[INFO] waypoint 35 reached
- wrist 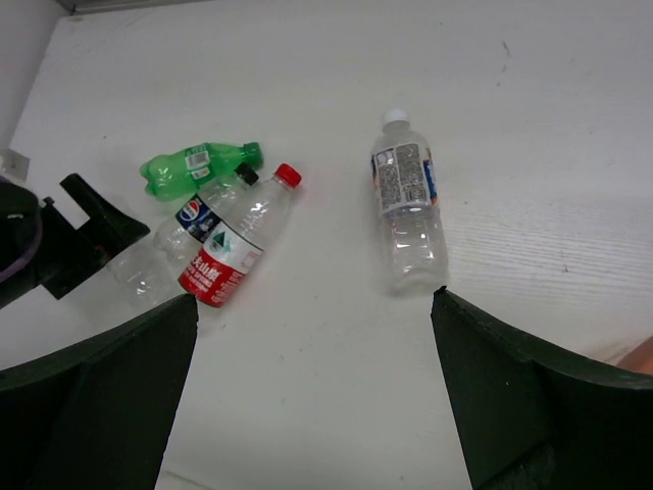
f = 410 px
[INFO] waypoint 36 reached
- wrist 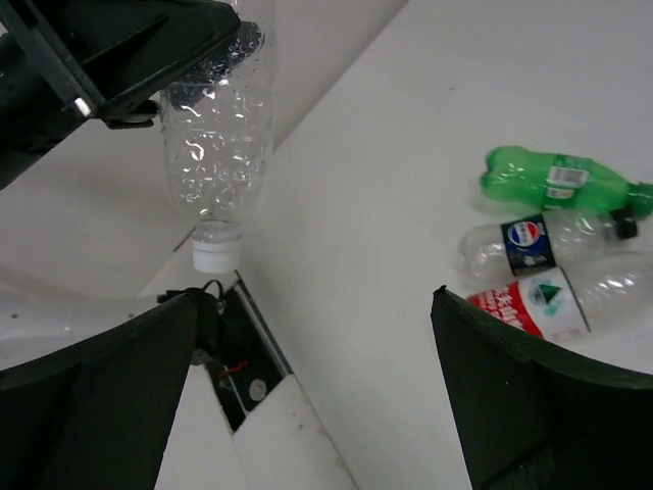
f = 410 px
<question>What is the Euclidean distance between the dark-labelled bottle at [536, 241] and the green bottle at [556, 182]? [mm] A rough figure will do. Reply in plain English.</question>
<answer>That's roughly 64mm.</answer>
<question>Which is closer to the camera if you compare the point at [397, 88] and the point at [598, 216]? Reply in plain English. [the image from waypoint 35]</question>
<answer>That's the point at [598, 216].</answer>
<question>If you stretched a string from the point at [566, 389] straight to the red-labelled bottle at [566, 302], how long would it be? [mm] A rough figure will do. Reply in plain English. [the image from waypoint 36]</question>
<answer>Estimated: 320mm.</answer>
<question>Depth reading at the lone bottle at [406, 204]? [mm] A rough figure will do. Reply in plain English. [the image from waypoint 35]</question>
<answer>Roughly 405mm from the viewpoint.</answer>
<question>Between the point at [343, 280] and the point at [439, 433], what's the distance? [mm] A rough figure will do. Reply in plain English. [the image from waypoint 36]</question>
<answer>Close to 227mm.</answer>
